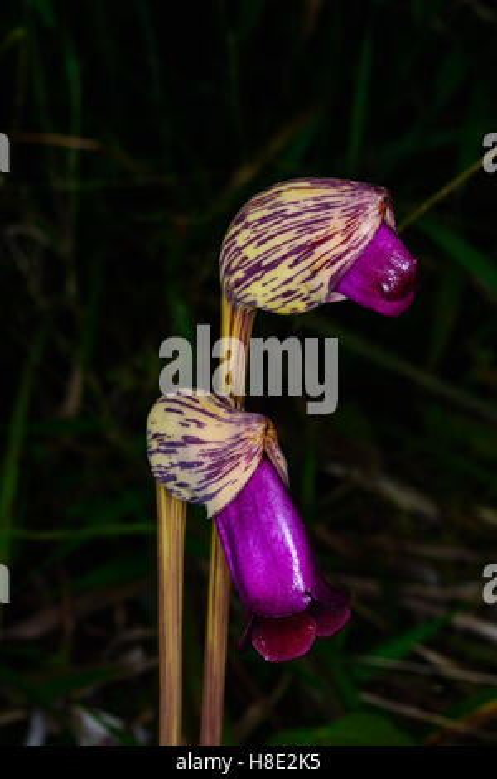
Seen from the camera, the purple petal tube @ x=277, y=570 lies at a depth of 168 mm.
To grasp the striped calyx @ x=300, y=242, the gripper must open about 16 mm.
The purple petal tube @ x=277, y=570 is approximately 10 mm in width.
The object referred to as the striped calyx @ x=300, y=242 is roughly 23 mm long.
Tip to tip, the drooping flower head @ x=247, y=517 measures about 35 mm.
